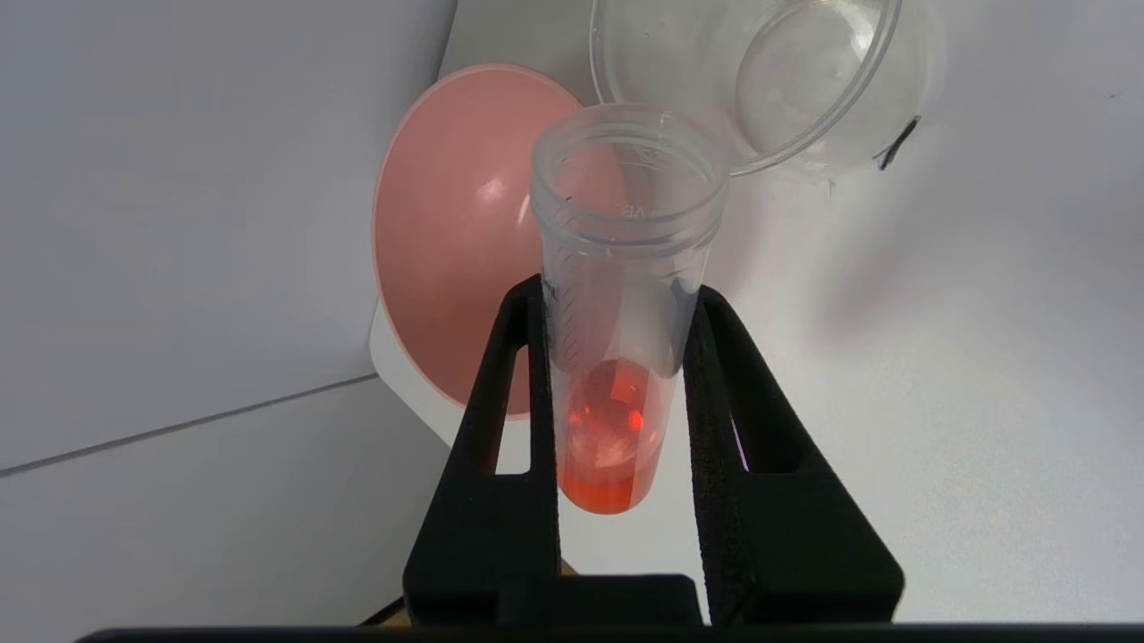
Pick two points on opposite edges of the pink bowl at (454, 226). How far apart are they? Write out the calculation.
True span ~ 14.6 cm
Edge pixels: (423, 373), (497, 64)
Span in pixels = sqrt((497 - 423)**2 + (373 - 64)**2) = 318 px
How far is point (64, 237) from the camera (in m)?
0.25
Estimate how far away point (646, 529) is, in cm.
31.5
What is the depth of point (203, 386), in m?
0.34
